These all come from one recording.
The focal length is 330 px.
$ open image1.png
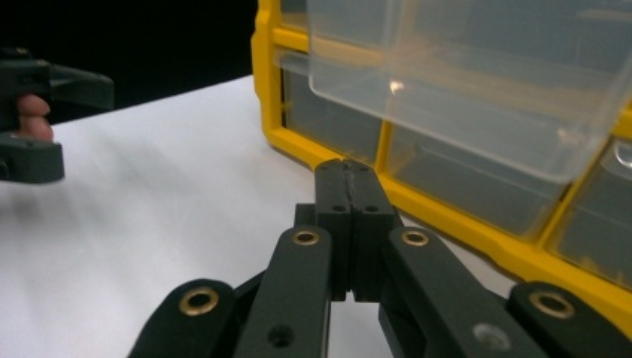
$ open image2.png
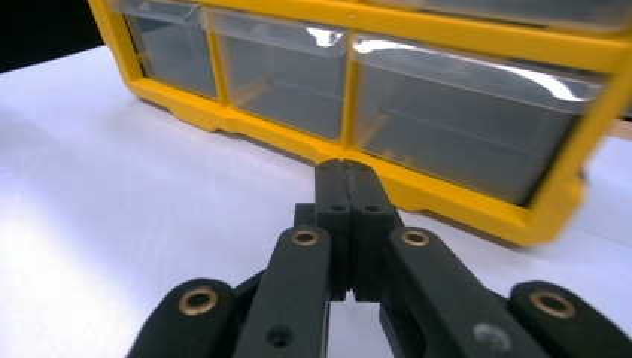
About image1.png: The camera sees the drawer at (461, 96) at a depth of 185 millimetres.
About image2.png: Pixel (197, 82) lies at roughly 293 millimetres from the camera.
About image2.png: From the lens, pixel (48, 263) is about 188 millimetres away.
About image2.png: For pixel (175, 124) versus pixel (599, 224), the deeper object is pixel (175, 124).
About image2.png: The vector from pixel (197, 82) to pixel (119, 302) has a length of 195 millimetres.
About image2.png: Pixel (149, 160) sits 268 millimetres from the camera.
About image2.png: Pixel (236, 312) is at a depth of 60 millimetres.
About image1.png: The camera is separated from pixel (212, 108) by 430 millimetres.
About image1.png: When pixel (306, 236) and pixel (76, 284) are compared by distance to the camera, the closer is pixel (306, 236).
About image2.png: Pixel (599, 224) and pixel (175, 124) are 352 millimetres apart.
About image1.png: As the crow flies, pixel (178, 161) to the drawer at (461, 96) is 257 millimetres.
